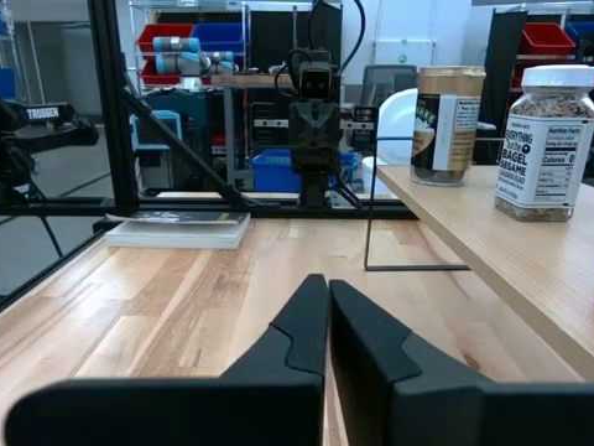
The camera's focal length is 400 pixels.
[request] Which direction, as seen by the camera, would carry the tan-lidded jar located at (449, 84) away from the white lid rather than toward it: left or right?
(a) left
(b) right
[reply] a
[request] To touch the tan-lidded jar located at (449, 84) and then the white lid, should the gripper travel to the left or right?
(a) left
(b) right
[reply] b
